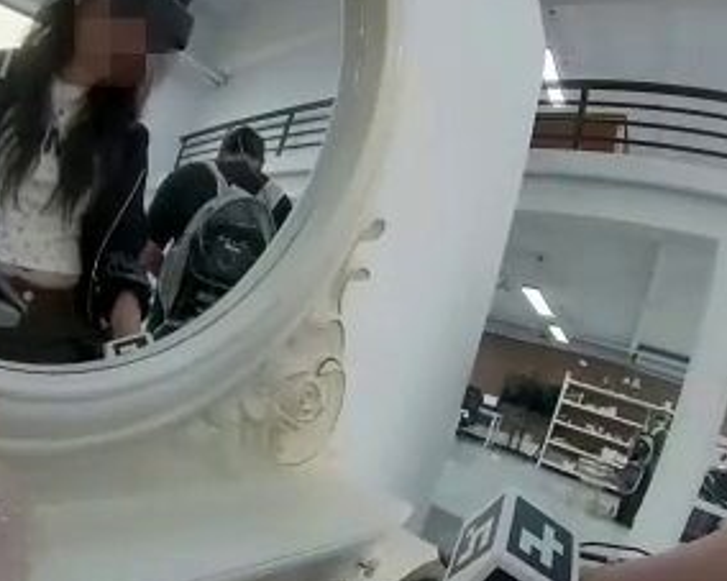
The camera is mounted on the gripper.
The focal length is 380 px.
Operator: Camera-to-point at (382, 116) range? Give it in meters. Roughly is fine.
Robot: 0.4 m.
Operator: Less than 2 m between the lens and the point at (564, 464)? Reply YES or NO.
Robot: NO.
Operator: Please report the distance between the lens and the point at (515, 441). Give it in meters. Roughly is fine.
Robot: 4.6 m.
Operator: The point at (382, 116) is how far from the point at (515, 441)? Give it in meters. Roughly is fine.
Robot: 5.0 m.
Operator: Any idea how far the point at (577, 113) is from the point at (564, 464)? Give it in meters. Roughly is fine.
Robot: 4.0 m.
